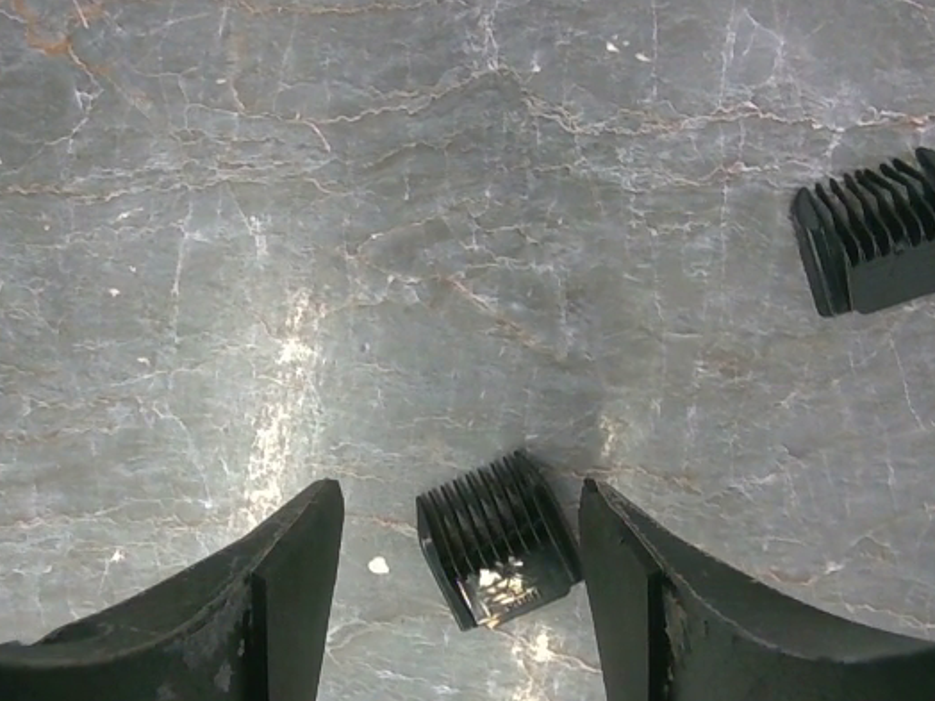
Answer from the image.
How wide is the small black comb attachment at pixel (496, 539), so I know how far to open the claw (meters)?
approx. 0.049 meters
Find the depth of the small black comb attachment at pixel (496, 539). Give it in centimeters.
approx. 23.5 centimeters
